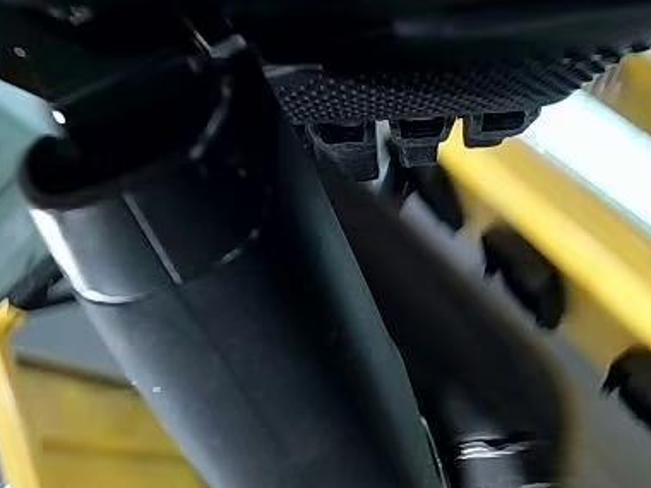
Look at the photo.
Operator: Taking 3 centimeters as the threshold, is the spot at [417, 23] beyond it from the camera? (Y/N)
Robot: Y
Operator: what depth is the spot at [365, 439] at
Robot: Approx. 8.0 centimeters
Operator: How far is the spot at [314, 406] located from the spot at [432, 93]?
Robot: Approx. 4.9 centimeters
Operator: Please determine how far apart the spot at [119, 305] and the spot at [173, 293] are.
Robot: Approx. 0.8 centimeters
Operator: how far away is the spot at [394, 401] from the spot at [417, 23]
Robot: Approx. 5.6 centimeters
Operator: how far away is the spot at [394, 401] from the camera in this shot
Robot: Approx. 8.4 centimeters
